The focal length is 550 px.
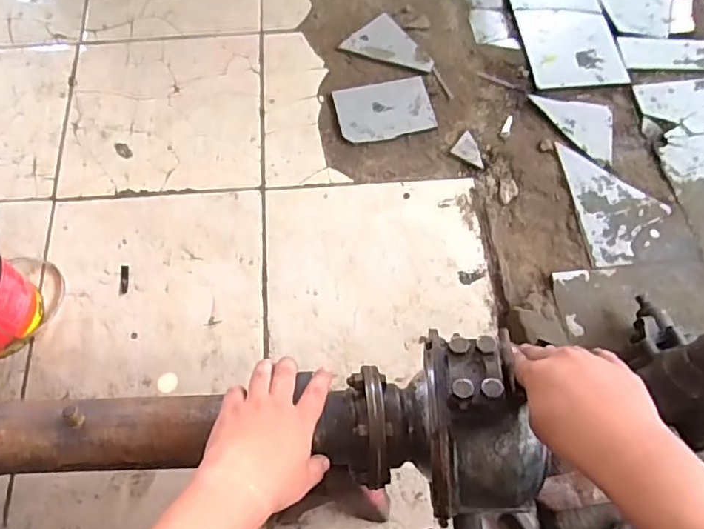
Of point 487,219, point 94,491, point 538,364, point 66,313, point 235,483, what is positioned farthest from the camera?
point 487,219

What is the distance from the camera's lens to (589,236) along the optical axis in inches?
39.04

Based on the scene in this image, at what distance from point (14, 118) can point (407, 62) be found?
2.568 ft

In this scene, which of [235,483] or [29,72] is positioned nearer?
[235,483]

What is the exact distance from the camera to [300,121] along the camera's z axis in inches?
42.56

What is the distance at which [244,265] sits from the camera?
969 millimetres

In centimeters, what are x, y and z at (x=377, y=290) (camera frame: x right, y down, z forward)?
(4.3, 4.4, 95.4)

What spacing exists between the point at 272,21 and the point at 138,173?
430 mm

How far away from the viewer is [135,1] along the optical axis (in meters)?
1.158

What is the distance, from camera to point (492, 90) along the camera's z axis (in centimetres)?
111.7

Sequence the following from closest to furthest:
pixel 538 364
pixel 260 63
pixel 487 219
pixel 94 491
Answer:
pixel 538 364 < pixel 94 491 < pixel 487 219 < pixel 260 63

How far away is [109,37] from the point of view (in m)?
1.135

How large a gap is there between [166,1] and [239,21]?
164 millimetres

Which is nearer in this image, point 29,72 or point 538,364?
point 538,364

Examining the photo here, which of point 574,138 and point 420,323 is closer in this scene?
point 420,323

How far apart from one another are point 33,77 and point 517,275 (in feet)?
3.315

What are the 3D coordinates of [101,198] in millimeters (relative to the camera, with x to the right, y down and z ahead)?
(-465, -121, 1000)

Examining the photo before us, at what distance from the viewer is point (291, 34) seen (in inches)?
45.25

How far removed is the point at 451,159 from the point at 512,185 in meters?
0.121

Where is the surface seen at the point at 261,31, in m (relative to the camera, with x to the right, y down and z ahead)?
(-0.188, -0.481, 1.150)

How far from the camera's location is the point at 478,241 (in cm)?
99.5

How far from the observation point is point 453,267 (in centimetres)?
98.1

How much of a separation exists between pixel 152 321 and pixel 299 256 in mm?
277
